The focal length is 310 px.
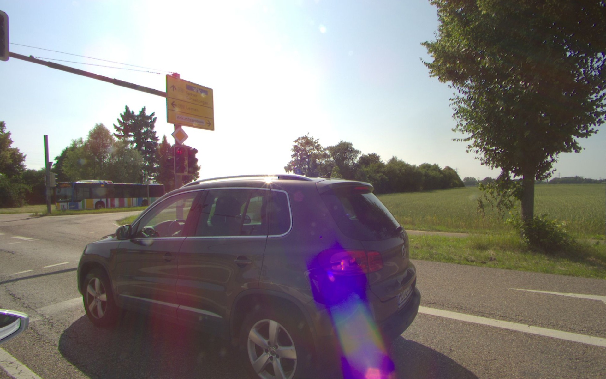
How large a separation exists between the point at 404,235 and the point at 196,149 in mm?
12715

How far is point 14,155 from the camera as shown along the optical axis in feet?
131

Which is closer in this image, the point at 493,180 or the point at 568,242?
the point at 568,242

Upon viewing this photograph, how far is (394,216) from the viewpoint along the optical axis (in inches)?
119

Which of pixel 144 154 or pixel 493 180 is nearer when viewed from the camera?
pixel 493 180

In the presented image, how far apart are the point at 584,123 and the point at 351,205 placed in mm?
7206

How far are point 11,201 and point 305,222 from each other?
214 ft

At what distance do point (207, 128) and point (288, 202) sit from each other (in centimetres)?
1359

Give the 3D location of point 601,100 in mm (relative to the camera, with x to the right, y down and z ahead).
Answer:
(7485, -2292, 7789)

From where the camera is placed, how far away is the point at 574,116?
729cm

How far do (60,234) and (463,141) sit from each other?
15.0 metres

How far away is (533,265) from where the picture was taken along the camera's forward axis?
663 cm

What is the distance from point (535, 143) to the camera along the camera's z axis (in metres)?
7.46

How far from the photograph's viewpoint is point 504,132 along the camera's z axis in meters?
8.41

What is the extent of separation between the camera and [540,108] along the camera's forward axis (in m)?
7.13

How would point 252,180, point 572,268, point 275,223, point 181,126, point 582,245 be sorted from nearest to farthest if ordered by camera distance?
point 275,223, point 252,180, point 572,268, point 582,245, point 181,126

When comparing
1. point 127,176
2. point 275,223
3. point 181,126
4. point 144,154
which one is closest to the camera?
point 275,223

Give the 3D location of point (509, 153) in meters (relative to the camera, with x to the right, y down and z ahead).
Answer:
(5.46, -1.07, 8.19)

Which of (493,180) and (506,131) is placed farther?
(493,180)

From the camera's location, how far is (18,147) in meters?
42.9

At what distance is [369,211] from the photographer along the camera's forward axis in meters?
2.61

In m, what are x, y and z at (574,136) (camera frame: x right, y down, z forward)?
(6.25, -1.31, 7.15)

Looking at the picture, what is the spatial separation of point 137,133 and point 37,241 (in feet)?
195
